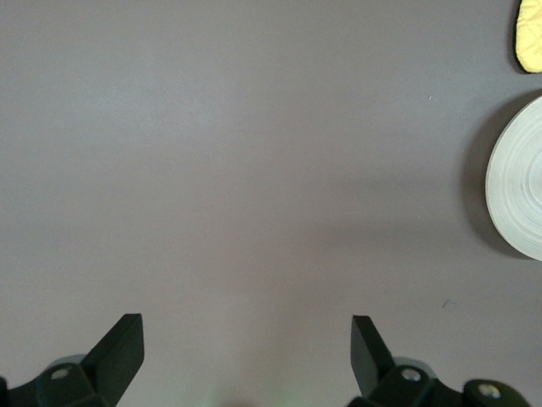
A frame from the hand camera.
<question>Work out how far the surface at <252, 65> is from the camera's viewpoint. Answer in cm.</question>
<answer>Roughly 58.2 cm from the viewpoint.</answer>
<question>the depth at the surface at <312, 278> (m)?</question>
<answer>Close to 0.652 m.</answer>
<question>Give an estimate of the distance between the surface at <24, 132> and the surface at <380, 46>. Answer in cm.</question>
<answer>The distance is about 62.3 cm.</answer>
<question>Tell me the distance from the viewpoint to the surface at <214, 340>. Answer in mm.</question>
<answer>Roughly 677 mm.</answer>
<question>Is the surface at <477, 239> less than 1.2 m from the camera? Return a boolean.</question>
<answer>true</answer>
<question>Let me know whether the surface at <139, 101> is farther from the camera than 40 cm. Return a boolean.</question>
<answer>true</answer>
